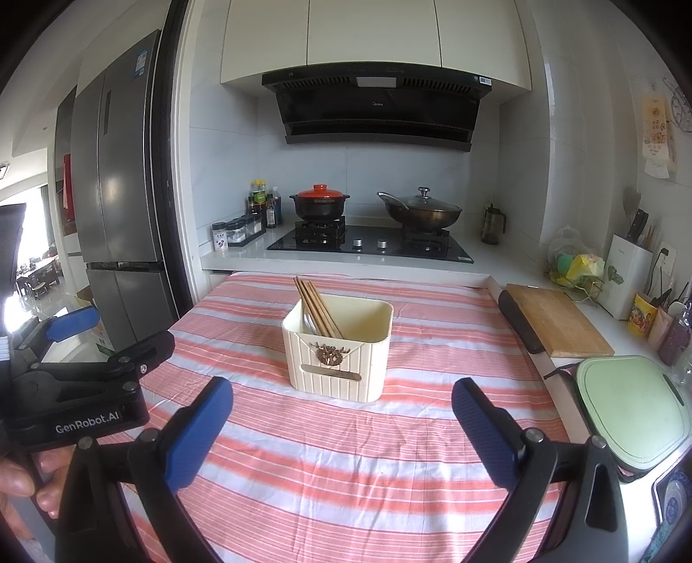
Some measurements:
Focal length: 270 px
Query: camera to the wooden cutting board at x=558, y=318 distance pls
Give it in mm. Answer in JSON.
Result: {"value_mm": 470}
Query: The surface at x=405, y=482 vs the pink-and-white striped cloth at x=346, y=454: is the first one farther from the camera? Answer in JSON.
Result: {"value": false}
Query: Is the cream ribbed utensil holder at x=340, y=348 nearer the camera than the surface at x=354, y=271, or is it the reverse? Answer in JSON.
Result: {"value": "cream ribbed utensil holder at x=340, y=348"}
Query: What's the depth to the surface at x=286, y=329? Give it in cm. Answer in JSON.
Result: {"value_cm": 37.5}
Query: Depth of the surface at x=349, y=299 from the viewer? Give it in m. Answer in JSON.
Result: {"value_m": 0.463}
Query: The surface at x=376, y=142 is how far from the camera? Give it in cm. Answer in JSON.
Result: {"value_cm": 111.1}
